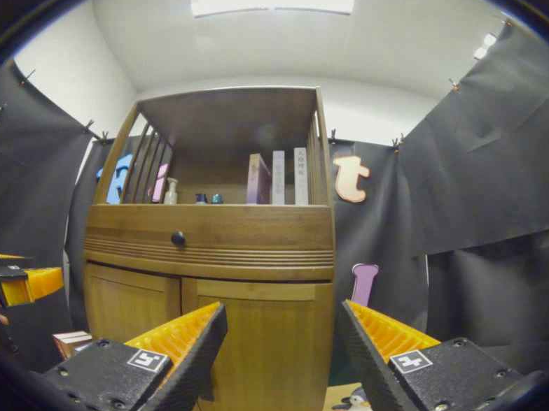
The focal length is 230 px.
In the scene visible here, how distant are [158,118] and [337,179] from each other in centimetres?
48.5

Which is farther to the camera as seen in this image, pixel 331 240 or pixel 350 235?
pixel 350 235

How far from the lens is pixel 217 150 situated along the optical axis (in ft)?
1.645

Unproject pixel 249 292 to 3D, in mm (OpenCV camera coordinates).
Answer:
(-25, 97, 205)

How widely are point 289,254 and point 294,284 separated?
35mm

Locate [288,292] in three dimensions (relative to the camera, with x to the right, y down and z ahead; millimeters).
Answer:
(13, 96, 202)

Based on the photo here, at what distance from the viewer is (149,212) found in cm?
23.9

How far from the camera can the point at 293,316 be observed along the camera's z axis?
19.5 centimetres

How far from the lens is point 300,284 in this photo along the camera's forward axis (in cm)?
20.4

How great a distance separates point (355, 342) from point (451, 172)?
1.766 feet

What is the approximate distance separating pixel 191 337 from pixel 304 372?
0.554ft

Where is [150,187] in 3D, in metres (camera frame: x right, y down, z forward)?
(-0.265, -0.046, 0.429)

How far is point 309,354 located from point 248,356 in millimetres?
64

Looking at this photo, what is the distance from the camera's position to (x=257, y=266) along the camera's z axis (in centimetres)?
21.1

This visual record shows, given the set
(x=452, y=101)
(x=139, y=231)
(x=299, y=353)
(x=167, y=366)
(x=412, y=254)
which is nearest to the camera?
(x=167, y=366)

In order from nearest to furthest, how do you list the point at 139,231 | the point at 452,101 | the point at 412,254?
the point at 139,231
the point at 452,101
the point at 412,254

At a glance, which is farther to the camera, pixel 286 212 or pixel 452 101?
pixel 452 101

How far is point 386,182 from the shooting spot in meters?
0.627

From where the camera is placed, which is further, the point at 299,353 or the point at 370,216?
the point at 370,216

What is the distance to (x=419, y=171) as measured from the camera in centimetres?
55.3

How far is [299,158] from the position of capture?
0.395 m

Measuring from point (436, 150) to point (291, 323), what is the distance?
1.935ft

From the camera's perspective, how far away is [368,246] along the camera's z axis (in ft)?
1.876
